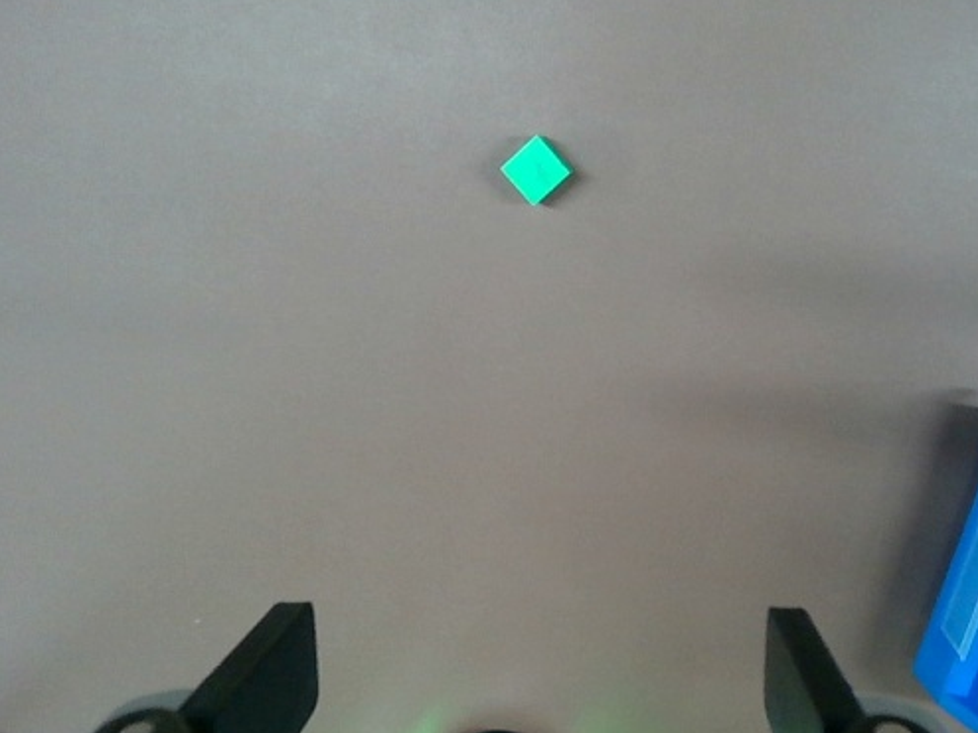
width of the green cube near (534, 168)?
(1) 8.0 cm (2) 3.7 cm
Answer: (2)
